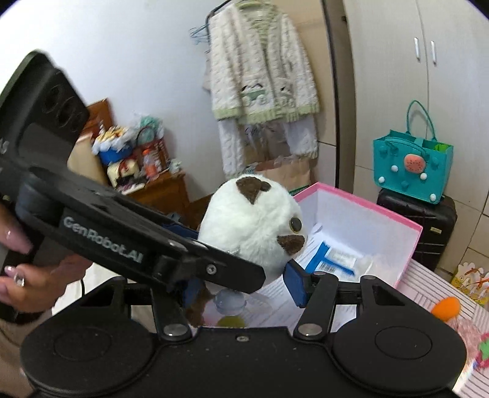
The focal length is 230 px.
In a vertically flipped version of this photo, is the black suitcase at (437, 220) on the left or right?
right
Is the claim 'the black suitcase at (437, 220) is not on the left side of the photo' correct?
yes
